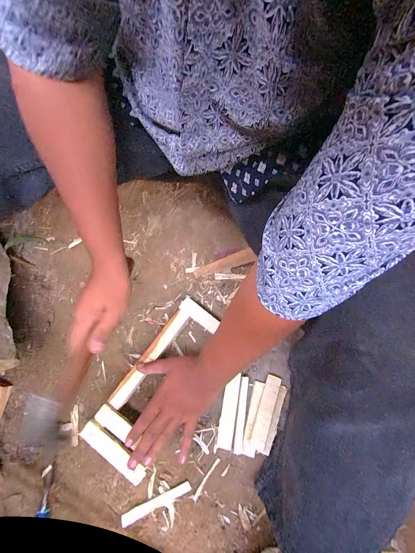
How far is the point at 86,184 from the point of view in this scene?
0.975 feet

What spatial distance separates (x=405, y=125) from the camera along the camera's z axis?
123mm

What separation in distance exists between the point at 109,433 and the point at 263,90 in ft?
1.670

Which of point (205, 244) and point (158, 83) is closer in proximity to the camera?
point (158, 83)

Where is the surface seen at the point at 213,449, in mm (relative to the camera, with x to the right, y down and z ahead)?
(11, 313, 457)

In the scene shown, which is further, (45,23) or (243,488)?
(243,488)

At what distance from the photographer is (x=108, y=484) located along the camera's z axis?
439mm

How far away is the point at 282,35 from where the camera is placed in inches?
6.71

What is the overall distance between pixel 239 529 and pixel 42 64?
68.6cm

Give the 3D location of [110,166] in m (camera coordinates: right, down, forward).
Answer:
(-0.121, -0.137, 0.315)

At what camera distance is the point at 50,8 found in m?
0.202

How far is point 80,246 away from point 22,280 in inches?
5.31

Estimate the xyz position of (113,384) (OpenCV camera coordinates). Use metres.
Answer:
(-0.181, 0.209, 0.489)

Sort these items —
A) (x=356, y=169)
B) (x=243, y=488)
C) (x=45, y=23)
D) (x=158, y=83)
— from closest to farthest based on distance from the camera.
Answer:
(x=356, y=169), (x=45, y=23), (x=158, y=83), (x=243, y=488)

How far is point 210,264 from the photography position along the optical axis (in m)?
0.564

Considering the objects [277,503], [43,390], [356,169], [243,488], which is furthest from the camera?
[43,390]

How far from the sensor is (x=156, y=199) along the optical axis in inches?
24.25

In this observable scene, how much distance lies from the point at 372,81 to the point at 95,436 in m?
0.534

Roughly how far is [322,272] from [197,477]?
44.7 centimetres

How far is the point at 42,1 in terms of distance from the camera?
0.197 m

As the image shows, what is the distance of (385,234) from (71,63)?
307mm

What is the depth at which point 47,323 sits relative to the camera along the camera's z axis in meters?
0.524

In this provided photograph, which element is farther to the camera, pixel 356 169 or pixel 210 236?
pixel 210 236
